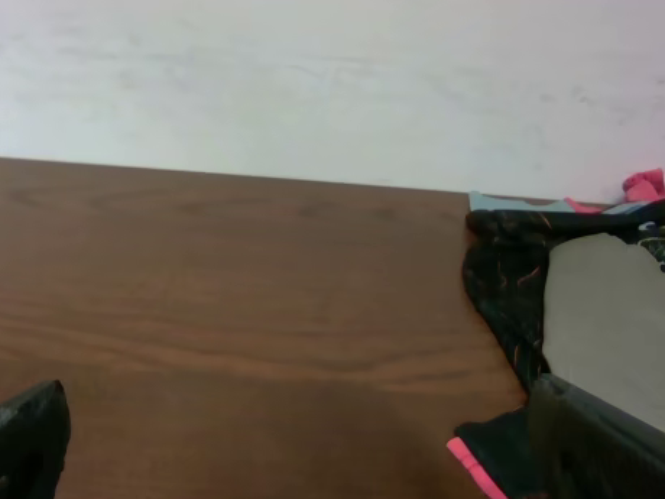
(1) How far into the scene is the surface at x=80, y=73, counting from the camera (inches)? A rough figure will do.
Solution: 21 in from the camera.
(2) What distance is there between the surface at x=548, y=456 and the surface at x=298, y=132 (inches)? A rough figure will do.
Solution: Roughly 21 in.
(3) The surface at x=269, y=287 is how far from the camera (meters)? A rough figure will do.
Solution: 0.40 m, roughly.
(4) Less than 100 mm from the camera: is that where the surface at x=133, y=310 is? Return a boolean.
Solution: false
